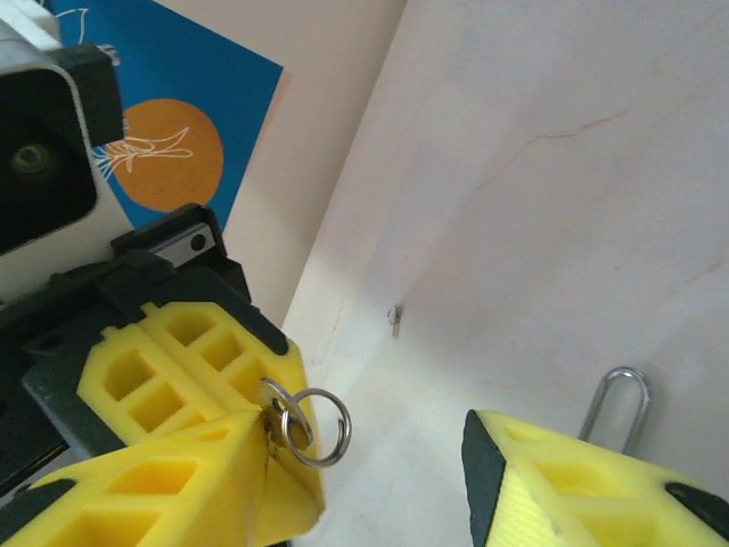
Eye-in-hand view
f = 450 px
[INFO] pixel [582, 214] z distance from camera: 10 inches.
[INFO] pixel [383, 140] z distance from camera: 22 inches.
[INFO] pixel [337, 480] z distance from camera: 16 inches.
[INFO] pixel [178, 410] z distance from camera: 4 inches.
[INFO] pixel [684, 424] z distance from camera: 7 inches.
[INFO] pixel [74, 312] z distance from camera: 5 inches.
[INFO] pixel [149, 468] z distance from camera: 3 inches.
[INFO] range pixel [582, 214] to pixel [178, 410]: 9 inches.
